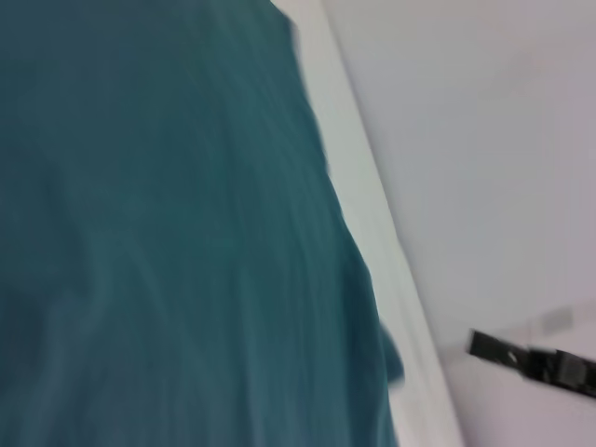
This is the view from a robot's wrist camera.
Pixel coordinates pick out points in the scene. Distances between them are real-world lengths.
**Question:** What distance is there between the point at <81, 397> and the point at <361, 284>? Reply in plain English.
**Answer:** Roughly 40.6 cm in a straight line.

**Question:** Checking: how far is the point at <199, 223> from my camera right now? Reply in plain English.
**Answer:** Maybe 37.3 cm.

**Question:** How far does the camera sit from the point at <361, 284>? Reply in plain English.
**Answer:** That's 60.8 cm.

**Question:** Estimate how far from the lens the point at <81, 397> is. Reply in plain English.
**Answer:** That's 23.6 cm.

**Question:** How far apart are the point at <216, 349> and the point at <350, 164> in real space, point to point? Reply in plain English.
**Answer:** About 52.7 cm apart.

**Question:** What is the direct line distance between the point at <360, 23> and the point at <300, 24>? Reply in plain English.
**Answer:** Straight line: 23.6 cm.

